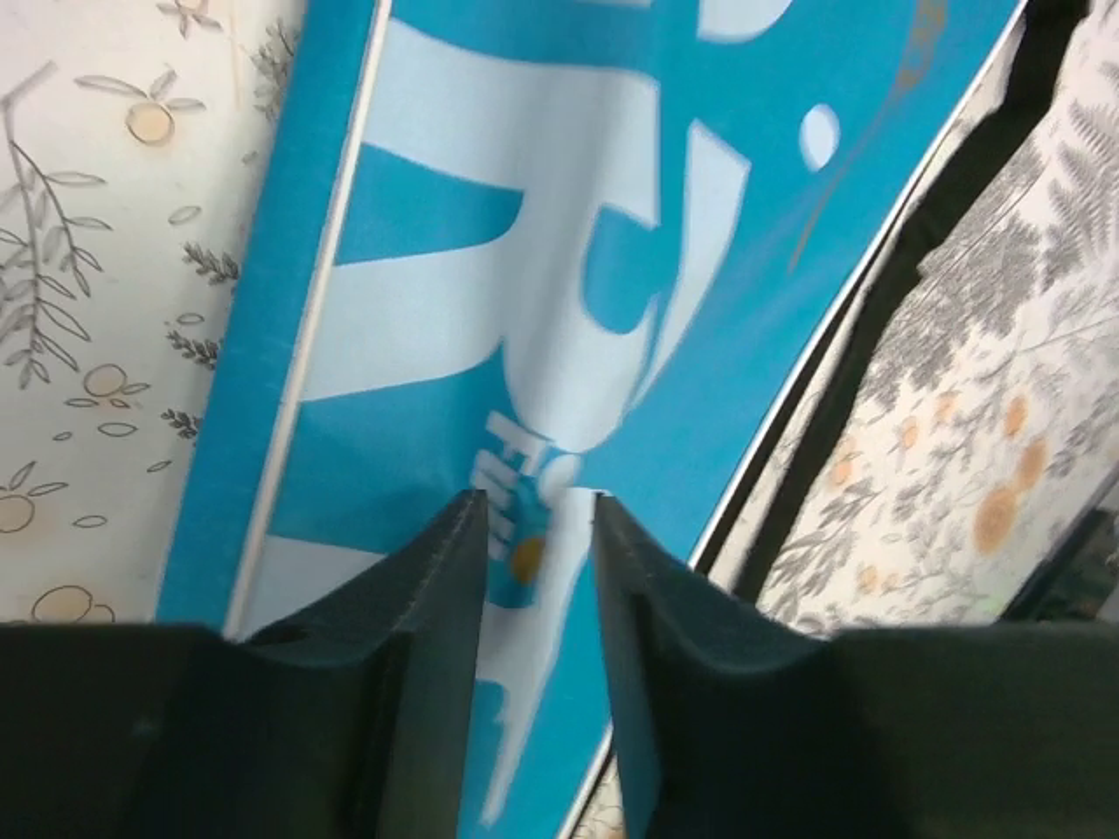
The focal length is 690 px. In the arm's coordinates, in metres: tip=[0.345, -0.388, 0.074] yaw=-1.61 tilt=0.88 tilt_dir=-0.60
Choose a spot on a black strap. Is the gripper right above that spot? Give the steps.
Black strap: at (997, 138)
Going straight down, the gripper lands at: (527, 503)
Error right in the image ≈ 0.249 m
Error up in the image ≈ 0.116 m
Image right, in the arm's axes = (cos(yaw), sin(yaw)) = (cos(-1.61), sin(-1.61)) = (-0.039, -0.999)
Image up, in the arm's axes = (-sin(yaw), cos(yaw)) = (0.999, -0.039)
Move = error right × image right + error up × image up = 0.249 × (-0.039, -0.999) + 0.116 × (0.999, -0.039) = (0.106, -0.253) m
Goal = tip + move = (0.345, -0.388) + (0.106, -0.253) = (0.451, -0.641) m
Distance to move = √(0.106² + (-0.253)²) = 0.274 m
Lined up (within 0.02 m)? 0.274 ≥ 0.02, so no
